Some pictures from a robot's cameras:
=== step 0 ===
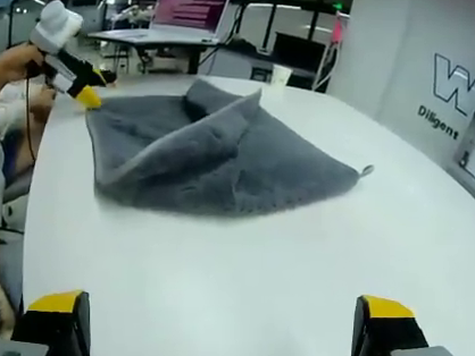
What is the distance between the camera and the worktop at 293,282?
17.0 centimetres

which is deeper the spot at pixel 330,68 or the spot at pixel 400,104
The spot at pixel 330,68

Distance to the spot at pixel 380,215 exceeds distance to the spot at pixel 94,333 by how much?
18.3 centimetres

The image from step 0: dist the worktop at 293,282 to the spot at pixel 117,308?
12.9 centimetres

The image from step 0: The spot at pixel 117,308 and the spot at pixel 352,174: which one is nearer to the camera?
The spot at pixel 117,308

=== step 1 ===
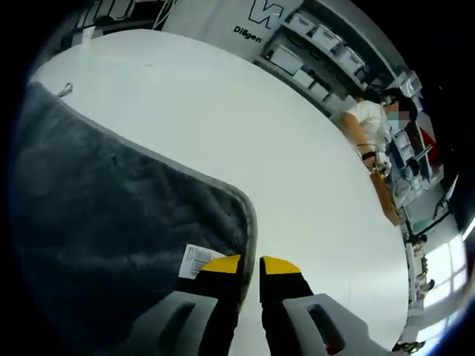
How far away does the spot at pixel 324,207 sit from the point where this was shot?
22.1 centimetres

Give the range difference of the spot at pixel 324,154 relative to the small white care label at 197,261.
24.8 centimetres

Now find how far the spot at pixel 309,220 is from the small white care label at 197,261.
14.6 centimetres

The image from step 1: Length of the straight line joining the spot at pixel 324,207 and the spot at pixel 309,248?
8.7 centimetres

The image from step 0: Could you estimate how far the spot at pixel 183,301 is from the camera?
14.0 centimetres

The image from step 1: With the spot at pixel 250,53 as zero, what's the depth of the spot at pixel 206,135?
-151.9 centimetres

